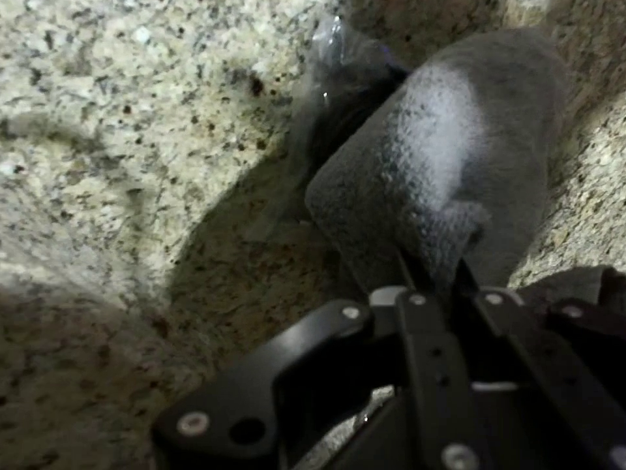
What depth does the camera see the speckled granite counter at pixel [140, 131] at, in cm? ~32.5 cm
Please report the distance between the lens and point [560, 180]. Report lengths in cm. ~47.7 cm
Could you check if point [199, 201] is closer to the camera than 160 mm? No
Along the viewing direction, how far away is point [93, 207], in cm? ~33.8 cm
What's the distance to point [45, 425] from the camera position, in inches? ~10.4 in
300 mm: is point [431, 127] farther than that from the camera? No
